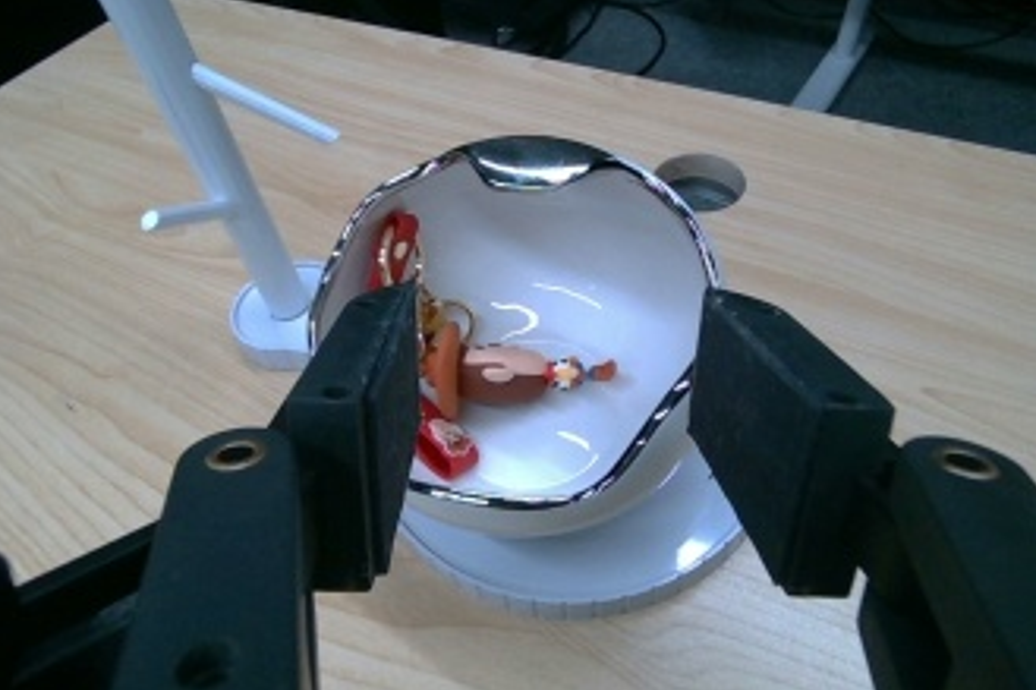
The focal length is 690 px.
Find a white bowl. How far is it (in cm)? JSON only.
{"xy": [562, 237], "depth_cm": 26.9}
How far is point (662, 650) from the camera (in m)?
0.23
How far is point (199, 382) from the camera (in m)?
0.33
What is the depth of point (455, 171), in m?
0.24
